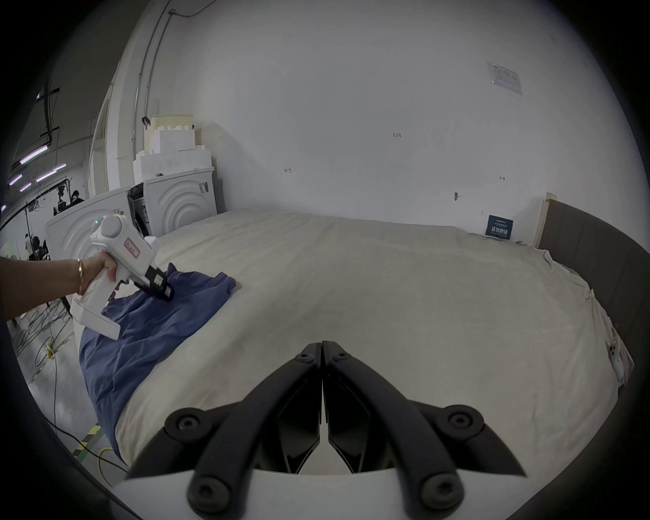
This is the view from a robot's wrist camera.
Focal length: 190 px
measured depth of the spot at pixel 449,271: 463 millimetres
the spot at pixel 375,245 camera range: 628 millimetres
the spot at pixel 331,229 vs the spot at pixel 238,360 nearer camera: the spot at pixel 238,360
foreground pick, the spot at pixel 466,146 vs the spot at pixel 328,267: the spot at pixel 328,267
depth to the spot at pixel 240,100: 970 millimetres
